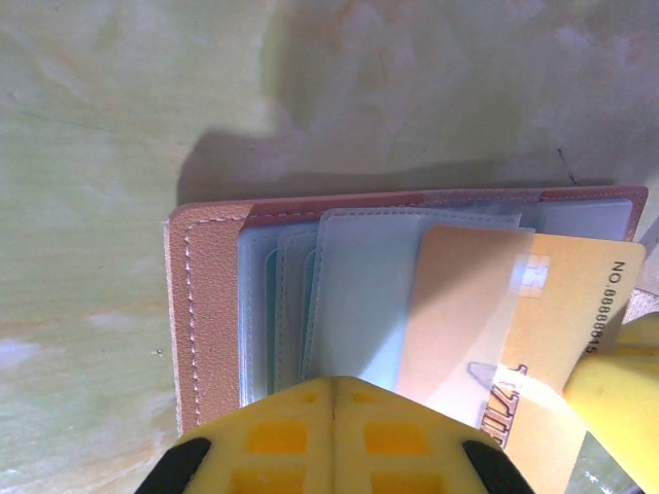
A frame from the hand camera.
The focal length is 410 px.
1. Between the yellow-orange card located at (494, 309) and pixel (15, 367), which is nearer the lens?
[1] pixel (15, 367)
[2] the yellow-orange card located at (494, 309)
[1] pixel (15, 367)
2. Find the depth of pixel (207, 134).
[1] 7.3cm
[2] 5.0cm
[1] 7.3cm
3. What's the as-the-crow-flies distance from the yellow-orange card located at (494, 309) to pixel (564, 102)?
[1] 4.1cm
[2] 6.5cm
[2] 6.5cm
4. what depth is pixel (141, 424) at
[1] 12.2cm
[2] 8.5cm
[2] 8.5cm
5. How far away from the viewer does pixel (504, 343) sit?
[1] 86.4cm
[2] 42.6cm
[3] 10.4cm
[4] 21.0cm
[3] 10.4cm
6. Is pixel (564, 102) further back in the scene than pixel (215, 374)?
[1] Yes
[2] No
[1] Yes
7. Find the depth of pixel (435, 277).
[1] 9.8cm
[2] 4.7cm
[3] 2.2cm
[1] 9.8cm
